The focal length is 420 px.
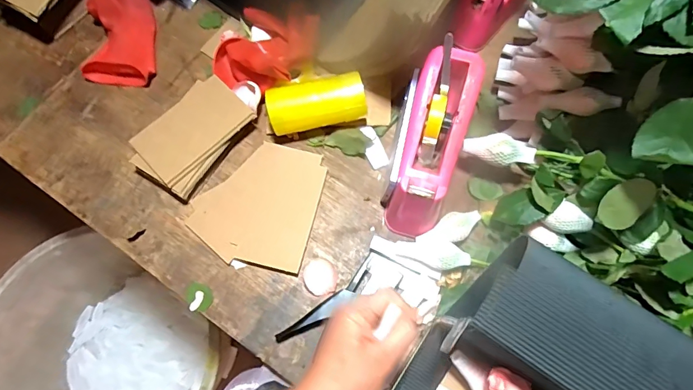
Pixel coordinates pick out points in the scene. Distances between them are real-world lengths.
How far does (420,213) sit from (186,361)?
959 millimetres

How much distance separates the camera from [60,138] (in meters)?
0.560

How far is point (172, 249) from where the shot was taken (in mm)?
514

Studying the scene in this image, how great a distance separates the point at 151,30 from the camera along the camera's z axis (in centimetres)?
59.2

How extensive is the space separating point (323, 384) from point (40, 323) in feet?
3.297

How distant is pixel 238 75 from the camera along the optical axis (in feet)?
1.822

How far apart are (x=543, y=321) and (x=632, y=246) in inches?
8.70

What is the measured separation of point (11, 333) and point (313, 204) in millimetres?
913

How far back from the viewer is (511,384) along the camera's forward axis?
347 millimetres

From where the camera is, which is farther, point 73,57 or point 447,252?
point 73,57

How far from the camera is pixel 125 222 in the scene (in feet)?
1.716

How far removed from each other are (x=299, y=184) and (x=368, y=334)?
0.231 metres

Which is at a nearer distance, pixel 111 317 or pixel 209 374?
pixel 209 374

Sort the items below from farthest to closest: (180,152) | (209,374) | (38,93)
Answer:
(209,374), (38,93), (180,152)

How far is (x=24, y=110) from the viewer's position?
0.567 meters

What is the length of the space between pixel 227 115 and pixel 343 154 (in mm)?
154

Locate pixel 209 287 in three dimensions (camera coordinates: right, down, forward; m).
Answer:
(-0.162, 0.109, 0.497)

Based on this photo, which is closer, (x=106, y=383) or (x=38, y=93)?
(x=38, y=93)

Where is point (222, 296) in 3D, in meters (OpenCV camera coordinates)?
(-0.146, 0.120, 0.497)

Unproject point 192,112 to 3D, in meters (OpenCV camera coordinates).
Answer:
(-0.194, -0.104, 0.527)

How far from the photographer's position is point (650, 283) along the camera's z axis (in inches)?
16.82

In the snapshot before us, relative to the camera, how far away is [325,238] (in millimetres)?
514

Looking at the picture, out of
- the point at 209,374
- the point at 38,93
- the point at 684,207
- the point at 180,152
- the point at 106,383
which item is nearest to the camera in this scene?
the point at 684,207
